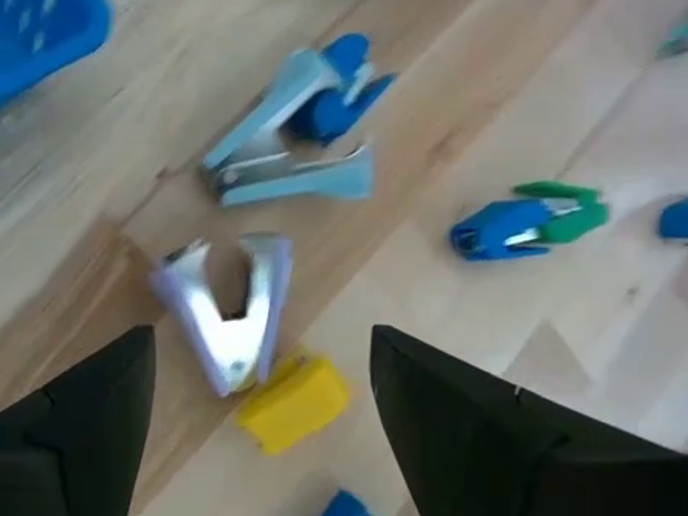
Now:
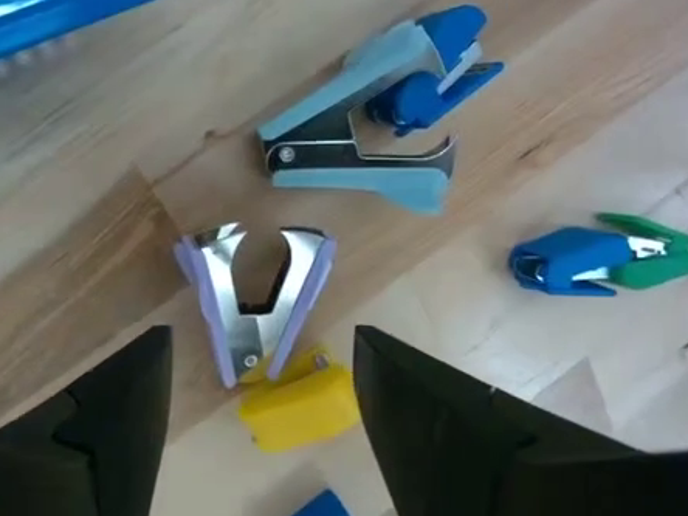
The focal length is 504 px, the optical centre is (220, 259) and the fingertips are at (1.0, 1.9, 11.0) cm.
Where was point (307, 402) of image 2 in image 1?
[294, 396]
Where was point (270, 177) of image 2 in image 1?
[220, 199]
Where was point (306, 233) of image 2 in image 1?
[261, 236]
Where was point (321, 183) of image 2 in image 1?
[265, 194]
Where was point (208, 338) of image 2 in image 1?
[195, 353]
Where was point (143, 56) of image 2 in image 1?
[96, 117]
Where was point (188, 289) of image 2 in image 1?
[168, 315]
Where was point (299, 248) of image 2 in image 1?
[259, 251]
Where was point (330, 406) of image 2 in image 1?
[319, 393]
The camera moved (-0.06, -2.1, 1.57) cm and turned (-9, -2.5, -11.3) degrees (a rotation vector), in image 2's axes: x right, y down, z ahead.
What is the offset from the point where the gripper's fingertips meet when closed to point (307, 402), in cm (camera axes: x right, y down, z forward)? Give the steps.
Match in image 1: (294, 396)
Lens distortion: small
With the camera's turn undone = (294, 396) rotated by (9, 2.5, 11.3) degrees = (294, 328)
Shift in y = 328 - 402 = -74 px
Pixels from centre = 328 - 259 = 69 px
Depth = (focal length × move down - pixels from centre × move ahead) / shift = (504 × (-2.1) - 69 × 1.57) / (-74) = (-1058.4 - 108.33) / (-74) = -1166.73 / (-74) = 15.8 cm
Right of the camera = (x - centre x) × depth / focal length = (307 - 220) × 15.8 / 504 = 2.7 cm
Down from the camera = (y - centre y) × depth / focal length = (402 - 259) × 15.8 / 504 = 4.5 cm
Offset = (right, down, depth) - fingertips = (2.7, 4.5, 15.8) - (1.0, 1.9, 11.0) = (1.7, 2.6, 4.8) cm
If I closed now, would that point be between the fingertips? no
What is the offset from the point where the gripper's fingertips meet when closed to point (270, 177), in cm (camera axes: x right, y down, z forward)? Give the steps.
Match in image 1: (220, 199)
Lens distortion: small
With the camera's turn undone = (220, 199) rotated by (9, 2.5, 11.3) degrees = (262, 120)
Shift in y = 120 - 177 = -57 px
Pixels from centre = 120 - 259 = -139 px
Depth = (focal length × move down - pixels from centre × move ahead) / shift = (504 × (-2.1) - (-139) × 1.57) / (-57) = (-1058.4 - (-218.23)) / (-57) = -840.17 / (-57) = 14.7 cm
Right of the camera = (x - centre x) × depth / focal length = (270 - 220) × 14.7 / 504 = 1.5 cm
Down from the camera = (y - centre y) × depth / focal length = (177 - 259) × 14.7 / 504 = -2.4 cm
Offset = (right, down, depth) - fingertips = (1.5, -2.4, 14.7) - (1.0, 1.9, 11.0) = (0.5, -4.3, 3.7) cm
If I closed now, would that point be between the fingertips? no
